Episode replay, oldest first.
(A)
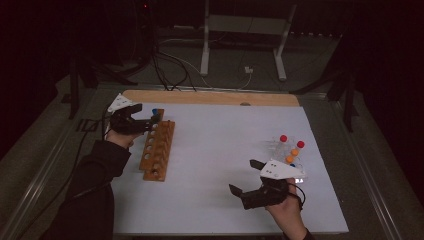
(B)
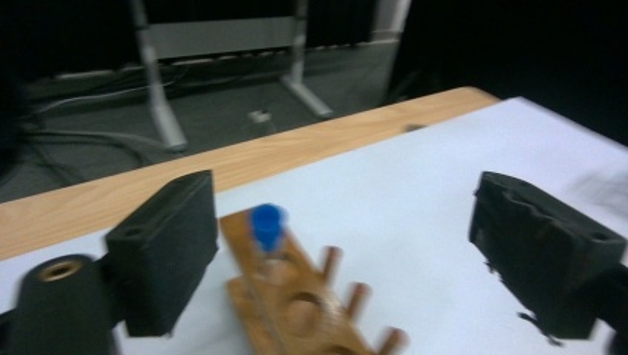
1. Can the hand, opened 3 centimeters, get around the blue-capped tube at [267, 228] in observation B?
Yes
